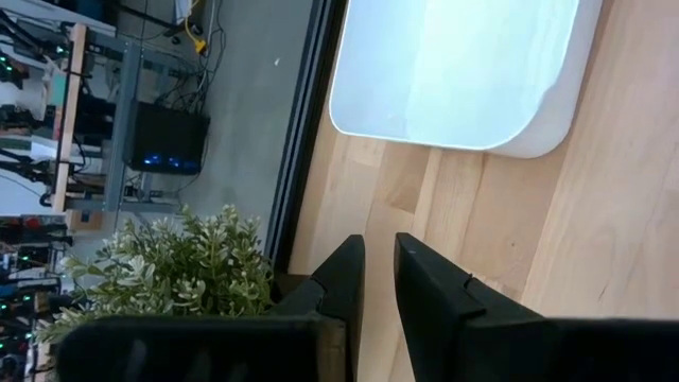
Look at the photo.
[request] How far in front of the tool tip does the white tray at (467, 74) sit along the gripper's axis, ignoring sideways offset?
Options: 0.18 metres | 0.25 metres
[reply] 0.18 metres
[request] Side of the white tray at (467, 74) with respect to the end effector: left or right?
Options: right | left
[reply] right
[request] In the wrist cam, what up/down offset separates the end effector's pointing axis from the white tray at (467, 74)?
Options: 0.05 metres up | 0.05 metres down
[reply] 0.05 metres up
